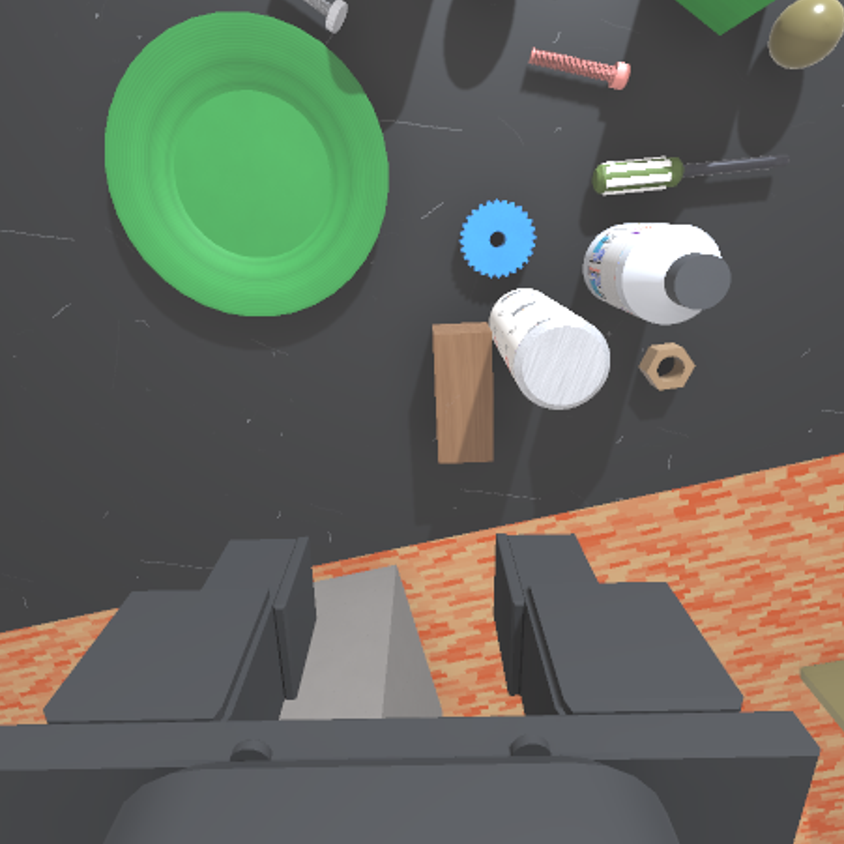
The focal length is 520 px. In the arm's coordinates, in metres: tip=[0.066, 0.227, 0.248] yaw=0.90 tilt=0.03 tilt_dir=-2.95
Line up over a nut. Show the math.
Nut: at (674, 375)
Where the gripper would land: (422, 318)
Gap right in the picture ~ 0.200 m
Gap up in the picture ~ -0.047 m
Picture right, in the arm's axes = (cos(yaw), sin(yaw)) = (cos(0.90), sin(0.90)) = (0.622, 0.783)
Picture up, in the arm's axes = (-sin(yaw), cos(yaw)) = (-0.783, 0.622)
Move = gap right * picture right + gap up * picture up = 0.200 * (0.622, 0.783) + (-0.047) * (-0.783, 0.622) = (0.161, 0.127) m
New position = tip + move = (0.066, 0.227) + (0.161, 0.127) = (0.227, 0.354) m
Length of the move = sqrt(0.161**2 + 0.127**2) = 0.205 m
Already lined up (within 0.02 m)? 0.205 >= 0.02, so no
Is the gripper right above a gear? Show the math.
Gear: at (511, 232)
Where the gripper would land: (422, 318)
Gap right in the picture ~ 0.066 m
Gap up in the picture ~ 0.064 m
Picture right, in the arm's axes = (cos(yaw), sin(yaw)) = (cos(0.90), sin(0.90)) = (0.622, 0.783)
Picture up, in the arm's axes = (-sin(yaw), cos(yaw)) = (-0.783, 0.622)
Move = gap right * picture right + gap up * picture up = 0.066 * (0.622, 0.783) + 0.064 * (-0.783, 0.622) = (-0.009, 0.091) m
New position = tip + move = (0.066, 0.227) + (-0.009, 0.091) = (0.057, 0.318) m
Length of the move = sqrt((-0.009)**2 + 0.091**2) = 0.091 m
Lined up (within 0.02 m)? 0.091 >= 0.02, so no
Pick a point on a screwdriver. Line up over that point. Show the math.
Screwdriver: at (670, 173)
Where the gripper would land: (422, 318)
Gap right in the picture ~ 0.174 m
Gap up in the picture ~ 0.102 m
Picture right, in the arm's axes = (cos(yaw), sin(yaw)) = (cos(0.90), sin(0.90)) = (0.622, 0.783)
Picture up, in the arm's axes = (-sin(yaw), cos(yaw)) = (-0.783, 0.622)
Move = gap right * picture right + gap up * picture up = 0.174 * (0.622, 0.783) + 0.102 * (-0.783, 0.622) = (0.028, 0.200) m
New position = tip + move = (0.066, 0.227) + (0.028, 0.200) = (0.094, 0.427) m
Length of the move = sqrt(0.028**2 + 0.200**2) = 0.202 m
Already lined up (within 0.02 m)? 0.202 >= 0.02, so no
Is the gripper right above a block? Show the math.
Block: at (463, 392)
Where the gripper would land: (422, 318)
Gap right in the picture ~ 0.031 m
Gap up in the picture ~ -0.048 m
Picture right, in the arm's axes = (cos(yaw), sin(yaw)) = (cos(0.90), sin(0.90)) = (0.622, 0.783)
Picture up, in the arm's axes = (-sin(yaw), cos(yaw)) = (-0.783, 0.622)
Move = gap right * picture right + gap up * picture up = 0.031 * (0.622, 0.783) + (-0.048) * (-0.783, 0.622) = (0.057, -0.006) m
New position = tip + move = (0.066, 0.227) + (0.057, -0.006) = (0.123, 0.221) m
Length of the move = sqrt(0.057**2 + (-0.006)**2) = 0.057 m
Lined up (within 0.02 m)? 0.057 >= 0.02, so no
